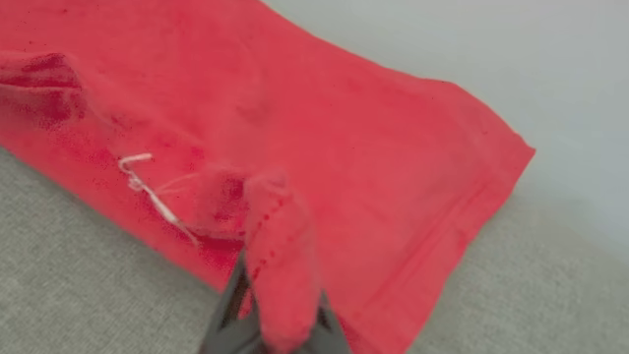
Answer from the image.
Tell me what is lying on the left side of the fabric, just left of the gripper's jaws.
It is a loose strand of white thread.

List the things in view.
In view are a red piece of cloth, some white thread, dark gripper jaws and a grey surface.

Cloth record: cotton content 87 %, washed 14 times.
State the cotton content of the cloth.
The cotton content of the cloth is 87 %.

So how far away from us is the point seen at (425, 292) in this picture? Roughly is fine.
approximately 21 centimeters

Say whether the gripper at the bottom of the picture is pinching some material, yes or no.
Yes, the gripper is pinching a fold of material.

